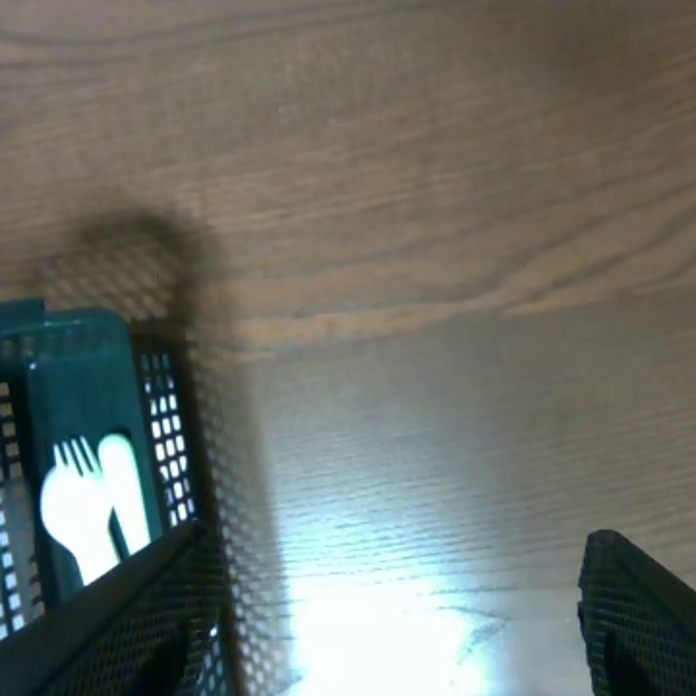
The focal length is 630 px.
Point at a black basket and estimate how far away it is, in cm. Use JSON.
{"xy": [29, 377], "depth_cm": 39.0}
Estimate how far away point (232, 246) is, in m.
0.386
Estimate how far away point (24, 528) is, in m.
0.373
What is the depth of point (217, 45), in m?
0.386
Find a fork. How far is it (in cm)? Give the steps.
Pixel: (74, 486)
Opposite edges: (42, 522), (112, 503)
Span in pixels = sqrt((112 - 42)^2 + (522 - 503)^2) = 73 px
True span: about 4.4 cm
Depth = focal length * true span / span in pixels = 630 * 4.4 / 73 = 38.0 cm
